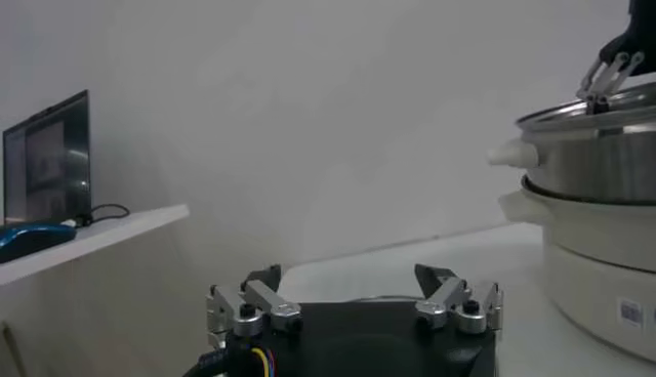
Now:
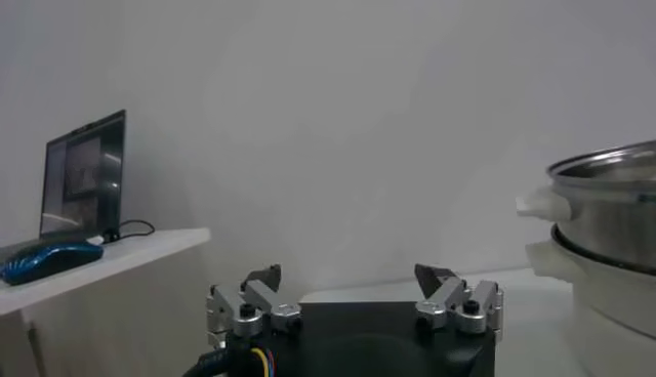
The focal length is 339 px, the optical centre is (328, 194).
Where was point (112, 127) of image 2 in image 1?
[75, 109]
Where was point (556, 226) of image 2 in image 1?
[525, 177]
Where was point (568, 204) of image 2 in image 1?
[536, 151]
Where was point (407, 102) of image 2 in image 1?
[379, 70]
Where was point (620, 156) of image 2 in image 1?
[582, 108]
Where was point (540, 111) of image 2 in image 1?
[508, 73]
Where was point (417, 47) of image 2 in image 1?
[387, 13]
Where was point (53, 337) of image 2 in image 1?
[30, 334]
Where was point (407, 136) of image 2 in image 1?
[381, 105]
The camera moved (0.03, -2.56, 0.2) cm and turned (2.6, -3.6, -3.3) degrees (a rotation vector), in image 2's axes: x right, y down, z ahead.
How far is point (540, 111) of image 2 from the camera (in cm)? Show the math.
Same point in image 1: (508, 73)
Lens distortion: small
With the camera's turn undone = (508, 73) rotated by (-2.6, 3.6, 3.3) degrees = (540, 97)
Disparity in y = 97 - 111 = -14 px
Pixels from centre = 97 - 194 = -97 px
Depth = (focal length × move down - pixels from centre × move ahead) / disparity = (339 × (-2.56) - (-97) × 0.2) / (-14) = (-867.84 - (-19.4)) / (-14) = -848.44 / (-14) = 60.6 cm
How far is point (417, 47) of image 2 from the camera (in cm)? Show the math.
Same point in image 1: (387, 13)
Lens distortion: small
With the camera's turn undone = (387, 13) rotated by (-2.6, 3.6, 3.3) degrees = (417, 34)
Disparity in y = 34 - 47 = -13 px
Pixels from centre = 34 - 194 = -160 px
Depth = (focal length × move down - pixels from centre × move ahead) / disparity = (339 × (-2.56) - (-160) × 0.2) / (-13) = (-867.84 - (-32)) / (-13) = -835.84 / (-13) = 64.3 cm
